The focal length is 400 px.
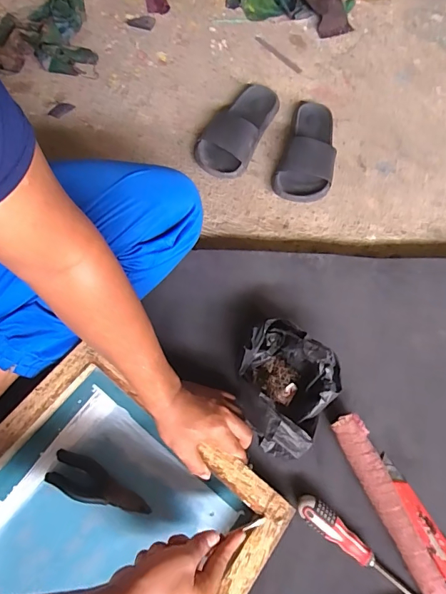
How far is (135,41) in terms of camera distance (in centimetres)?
91.6

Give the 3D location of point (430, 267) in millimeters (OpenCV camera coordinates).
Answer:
(369, -54, 733)

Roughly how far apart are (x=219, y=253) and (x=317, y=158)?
0.926ft

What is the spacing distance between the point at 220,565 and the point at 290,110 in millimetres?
868

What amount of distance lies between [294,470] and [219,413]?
0.147 m

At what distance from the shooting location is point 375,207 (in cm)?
83.3

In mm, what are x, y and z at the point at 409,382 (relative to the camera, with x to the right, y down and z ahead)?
(296, 134, 670)

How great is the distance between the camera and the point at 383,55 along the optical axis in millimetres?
1011

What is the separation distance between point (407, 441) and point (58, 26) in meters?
1.043

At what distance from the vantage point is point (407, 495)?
593 mm

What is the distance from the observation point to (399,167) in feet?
2.893

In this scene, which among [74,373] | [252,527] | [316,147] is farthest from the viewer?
[316,147]

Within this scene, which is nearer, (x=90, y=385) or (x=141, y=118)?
(x=90, y=385)

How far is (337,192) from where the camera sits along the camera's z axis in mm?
846

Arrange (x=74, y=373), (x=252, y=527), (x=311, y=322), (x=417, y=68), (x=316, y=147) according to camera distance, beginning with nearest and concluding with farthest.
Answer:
(x=252, y=527) < (x=74, y=373) < (x=311, y=322) < (x=316, y=147) < (x=417, y=68)

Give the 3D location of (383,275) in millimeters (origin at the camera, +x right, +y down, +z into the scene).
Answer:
(286, -40, 731)

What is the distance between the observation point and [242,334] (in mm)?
681

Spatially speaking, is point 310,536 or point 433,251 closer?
point 310,536

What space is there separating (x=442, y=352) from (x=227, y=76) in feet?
2.475

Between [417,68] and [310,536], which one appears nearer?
[310,536]

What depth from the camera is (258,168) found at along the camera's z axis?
2.792ft

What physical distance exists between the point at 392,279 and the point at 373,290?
4.2cm

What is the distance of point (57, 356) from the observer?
1.954 feet
